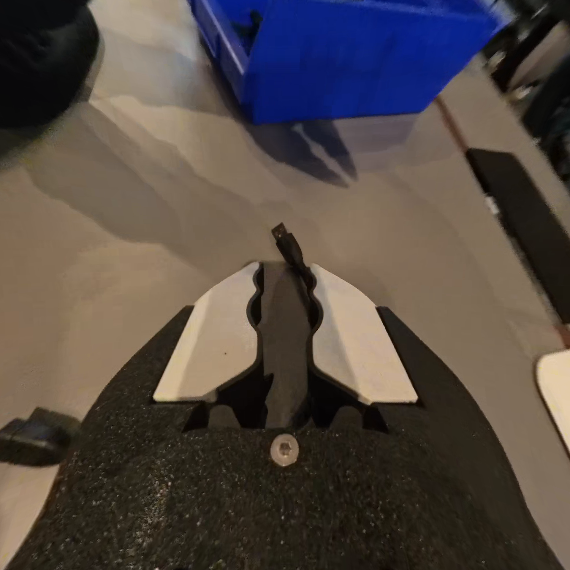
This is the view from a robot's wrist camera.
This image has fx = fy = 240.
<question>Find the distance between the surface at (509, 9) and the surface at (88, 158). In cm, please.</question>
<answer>557.8 centimeters</answer>
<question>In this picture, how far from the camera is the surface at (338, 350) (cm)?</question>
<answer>7.5 centimeters</answer>
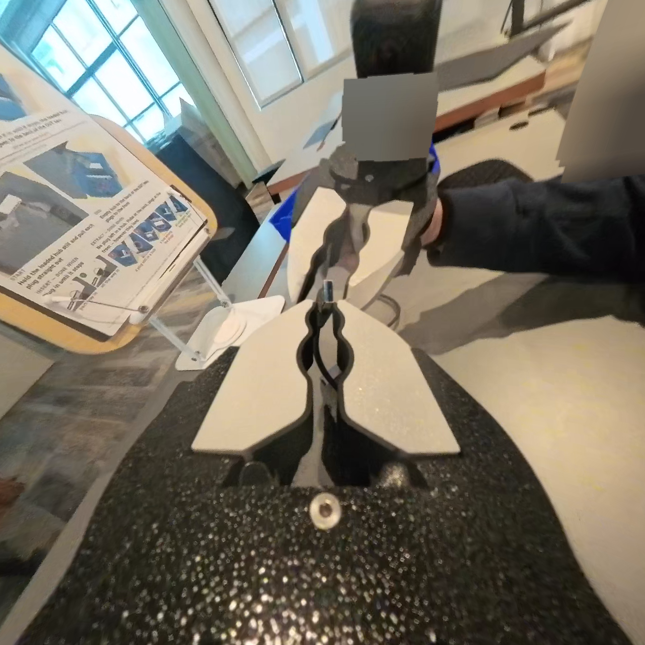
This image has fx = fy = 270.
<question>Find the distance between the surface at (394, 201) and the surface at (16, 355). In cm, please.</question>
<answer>396.2 centimeters</answer>
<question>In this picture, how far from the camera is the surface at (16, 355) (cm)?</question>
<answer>266.4 centimeters</answer>
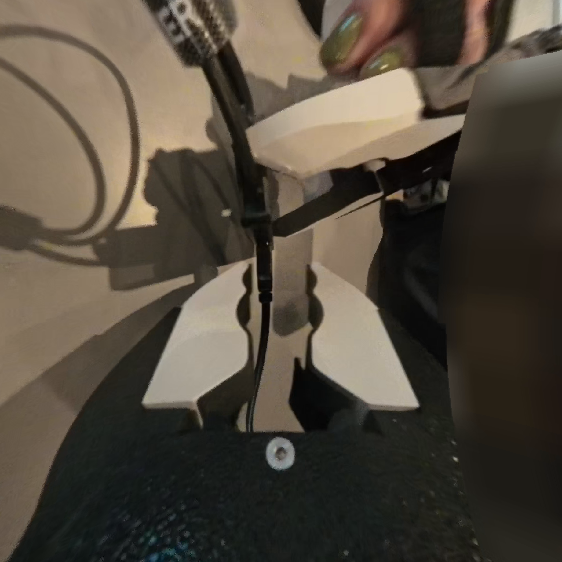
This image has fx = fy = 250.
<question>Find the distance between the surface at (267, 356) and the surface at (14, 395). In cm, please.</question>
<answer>14.7 centimeters</answer>
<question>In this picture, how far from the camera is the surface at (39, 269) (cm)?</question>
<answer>11.3 centimeters</answer>
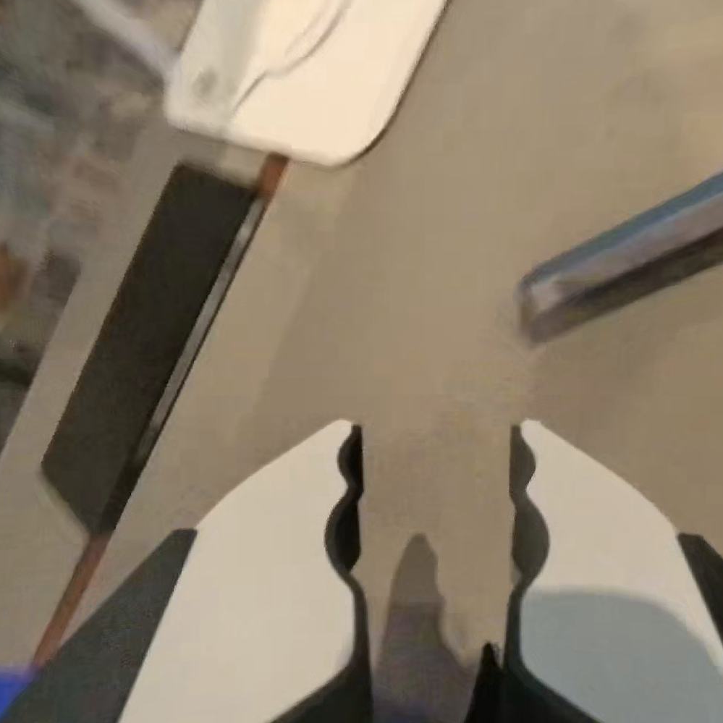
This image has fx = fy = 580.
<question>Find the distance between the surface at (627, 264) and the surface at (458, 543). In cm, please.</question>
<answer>12.5 centimeters</answer>
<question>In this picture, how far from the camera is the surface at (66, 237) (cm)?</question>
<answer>224.1 centimeters</answer>
